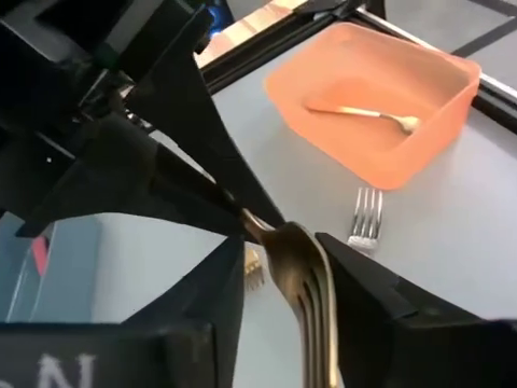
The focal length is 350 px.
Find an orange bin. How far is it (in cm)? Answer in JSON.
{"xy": [449, 80], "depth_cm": 32.5}
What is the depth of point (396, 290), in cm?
7.0
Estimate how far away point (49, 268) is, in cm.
32.8
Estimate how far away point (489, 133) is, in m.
0.327
